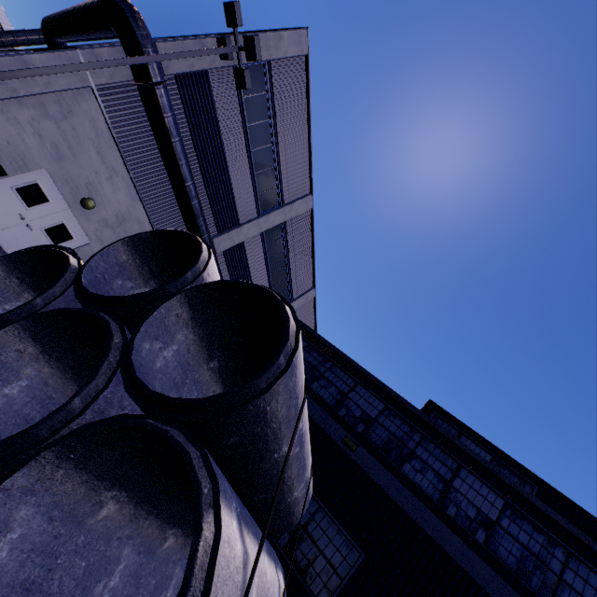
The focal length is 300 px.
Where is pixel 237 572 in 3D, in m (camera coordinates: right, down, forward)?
(-0.52, 2.33, 2.54)

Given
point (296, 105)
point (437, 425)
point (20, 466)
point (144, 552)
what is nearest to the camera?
point (20, 466)

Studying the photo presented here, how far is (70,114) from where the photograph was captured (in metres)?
10.1

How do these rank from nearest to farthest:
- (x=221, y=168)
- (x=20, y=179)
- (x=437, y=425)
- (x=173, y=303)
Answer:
1. (x=173, y=303)
2. (x=437, y=425)
3. (x=20, y=179)
4. (x=221, y=168)

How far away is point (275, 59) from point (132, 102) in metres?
6.83

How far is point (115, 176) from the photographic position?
11.8 metres

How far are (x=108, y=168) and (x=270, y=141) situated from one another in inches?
315

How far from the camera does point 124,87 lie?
10727mm

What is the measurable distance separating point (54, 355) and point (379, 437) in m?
8.90

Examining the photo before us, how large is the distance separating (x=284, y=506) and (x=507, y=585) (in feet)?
19.6

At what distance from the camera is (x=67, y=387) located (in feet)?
15.2

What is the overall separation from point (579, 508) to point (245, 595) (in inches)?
528

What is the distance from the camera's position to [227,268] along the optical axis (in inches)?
701

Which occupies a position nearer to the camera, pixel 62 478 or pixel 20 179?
pixel 62 478

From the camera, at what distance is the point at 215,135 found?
13695 mm

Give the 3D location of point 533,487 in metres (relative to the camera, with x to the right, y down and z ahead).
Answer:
(8.58, 6.91, 10.91)

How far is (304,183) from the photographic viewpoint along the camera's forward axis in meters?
18.8

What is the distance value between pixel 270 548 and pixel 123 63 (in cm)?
1289

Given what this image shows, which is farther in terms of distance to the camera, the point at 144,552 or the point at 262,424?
the point at 144,552

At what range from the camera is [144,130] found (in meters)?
11.7

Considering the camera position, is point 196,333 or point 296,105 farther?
point 296,105

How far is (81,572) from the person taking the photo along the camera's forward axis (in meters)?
3.26

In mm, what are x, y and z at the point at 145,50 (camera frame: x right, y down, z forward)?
(-4888, -7889, 9508)
